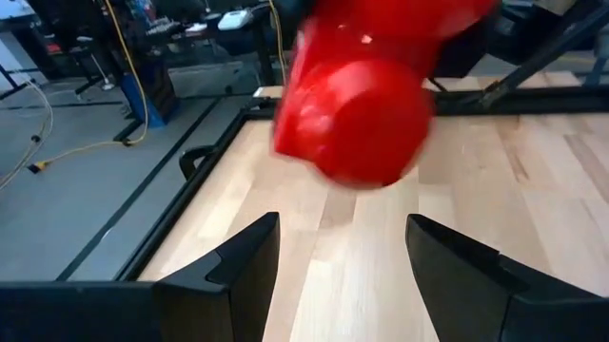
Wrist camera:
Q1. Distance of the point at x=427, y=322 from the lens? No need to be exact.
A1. 328 mm.

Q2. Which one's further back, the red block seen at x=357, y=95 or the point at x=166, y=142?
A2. The point at x=166, y=142.

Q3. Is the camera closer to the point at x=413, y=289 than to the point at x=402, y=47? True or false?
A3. False.

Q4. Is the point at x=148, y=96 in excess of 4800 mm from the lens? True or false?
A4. False.

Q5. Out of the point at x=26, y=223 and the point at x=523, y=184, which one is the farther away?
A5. The point at x=26, y=223.

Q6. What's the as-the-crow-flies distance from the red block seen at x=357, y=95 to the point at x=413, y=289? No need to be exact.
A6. 354 mm.

